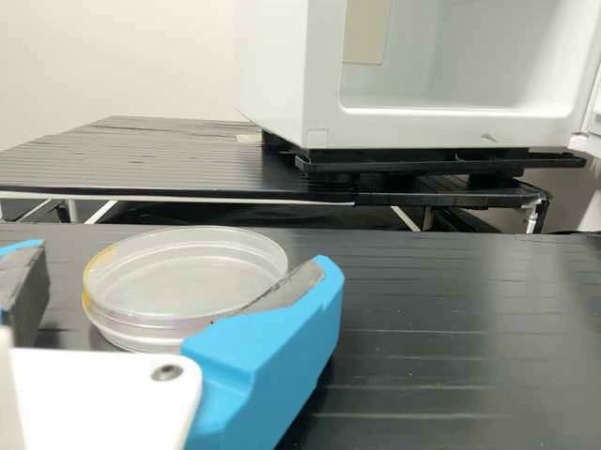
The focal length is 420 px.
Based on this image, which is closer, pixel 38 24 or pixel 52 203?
pixel 52 203

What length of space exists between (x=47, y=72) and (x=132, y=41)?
0.653ft

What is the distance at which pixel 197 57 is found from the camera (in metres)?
0.94

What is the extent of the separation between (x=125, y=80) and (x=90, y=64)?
0.250ft

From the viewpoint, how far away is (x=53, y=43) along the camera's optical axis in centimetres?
90.3

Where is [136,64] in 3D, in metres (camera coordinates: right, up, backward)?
(-0.357, 0.350, -0.929)

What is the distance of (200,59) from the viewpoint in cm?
93.7

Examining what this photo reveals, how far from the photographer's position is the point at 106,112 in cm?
95.7

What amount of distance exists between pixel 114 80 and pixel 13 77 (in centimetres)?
21.3

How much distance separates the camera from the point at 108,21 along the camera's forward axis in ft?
2.94

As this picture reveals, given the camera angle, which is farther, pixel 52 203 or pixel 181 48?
pixel 181 48

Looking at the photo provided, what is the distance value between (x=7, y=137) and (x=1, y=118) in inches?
1.65

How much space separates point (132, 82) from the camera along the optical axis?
3.086 ft

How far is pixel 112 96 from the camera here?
947 millimetres

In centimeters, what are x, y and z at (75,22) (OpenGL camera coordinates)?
(-47.1, 42.6, -89.2)

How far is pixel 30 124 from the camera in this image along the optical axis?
95.2 cm

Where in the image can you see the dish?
[188, 281]
